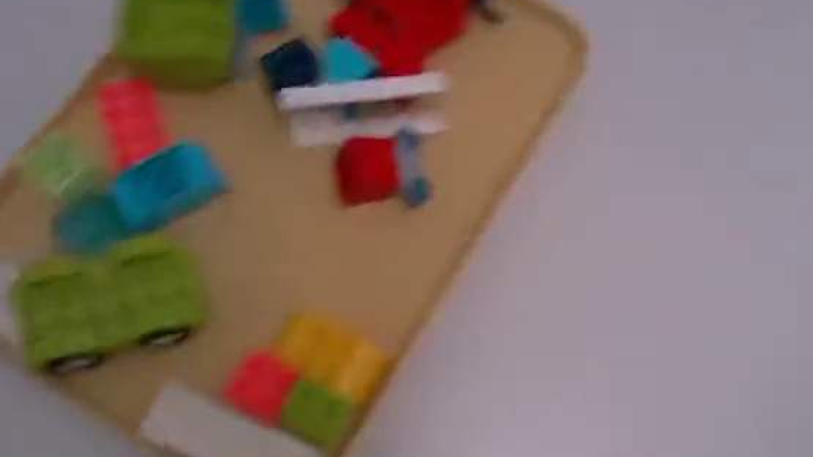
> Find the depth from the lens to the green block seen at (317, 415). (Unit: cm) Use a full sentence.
The camera sees the green block seen at (317, 415) at a depth of 31.3cm.
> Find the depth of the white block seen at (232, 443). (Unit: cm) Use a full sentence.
The camera sees the white block seen at (232, 443) at a depth of 31.6cm.
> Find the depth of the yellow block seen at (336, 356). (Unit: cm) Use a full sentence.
The camera sees the yellow block seen at (336, 356) at a depth of 32.6cm.
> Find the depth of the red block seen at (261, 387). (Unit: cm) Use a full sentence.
The camera sees the red block seen at (261, 387) at a depth of 31.4cm.
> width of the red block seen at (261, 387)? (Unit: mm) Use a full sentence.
The physical width of the red block seen at (261, 387) comes out to 32mm.
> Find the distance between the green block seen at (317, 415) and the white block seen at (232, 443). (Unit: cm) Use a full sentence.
The distance of the green block seen at (317, 415) from the white block seen at (232, 443) is about 5.1cm.
